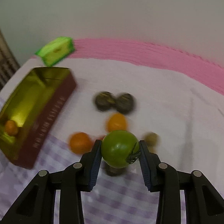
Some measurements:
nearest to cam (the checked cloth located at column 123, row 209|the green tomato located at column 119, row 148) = The green tomato.
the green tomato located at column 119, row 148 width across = 3.3 centimeters.
